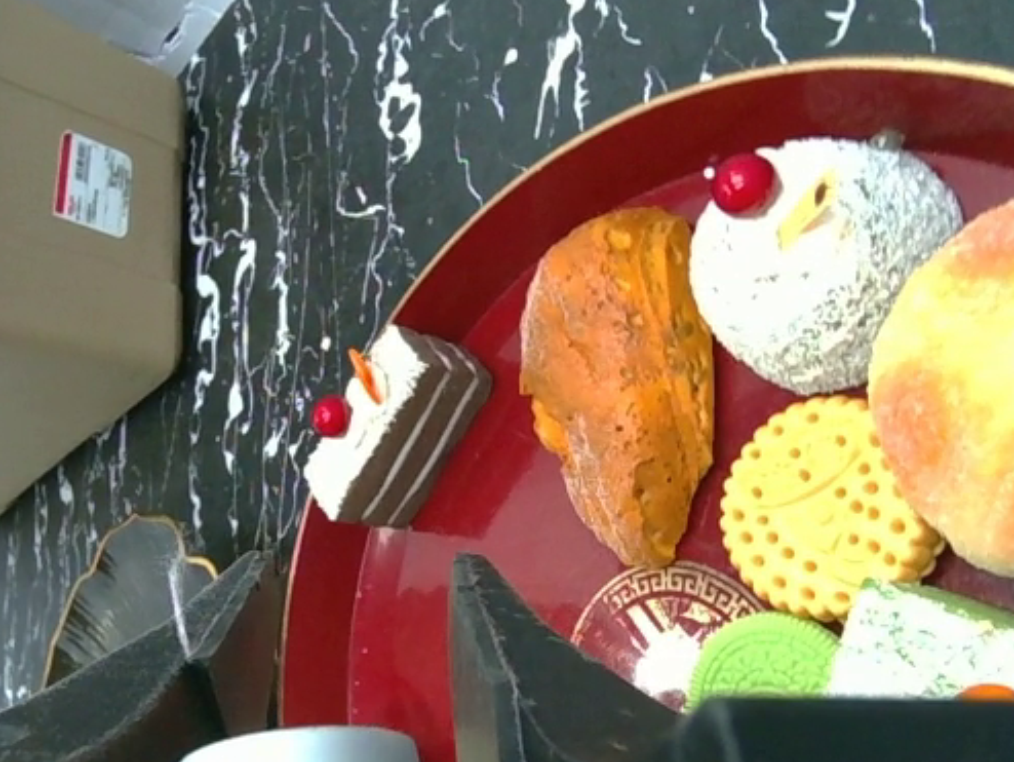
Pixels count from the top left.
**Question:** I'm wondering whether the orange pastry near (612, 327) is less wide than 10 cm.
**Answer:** yes

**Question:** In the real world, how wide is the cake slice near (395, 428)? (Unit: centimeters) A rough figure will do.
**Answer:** 4 cm

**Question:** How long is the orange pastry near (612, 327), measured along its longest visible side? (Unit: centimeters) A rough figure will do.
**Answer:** 9 cm

